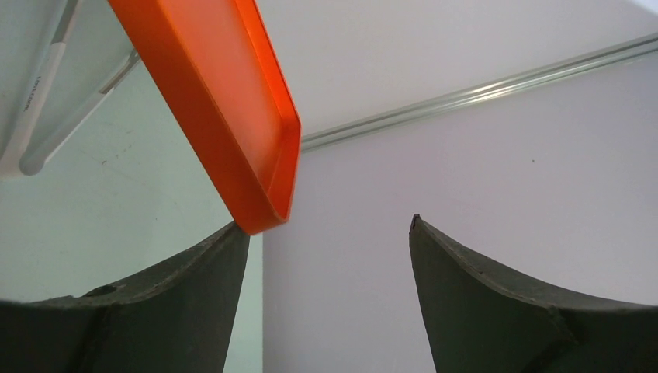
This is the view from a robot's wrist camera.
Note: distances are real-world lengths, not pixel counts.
Straight-line distance, the point at (432, 203) to the point at (525, 298): 630 millimeters.
The range from the camera to the point at (607, 71) is 687 millimeters.
The depth of the point at (507, 244) is 594 millimeters.
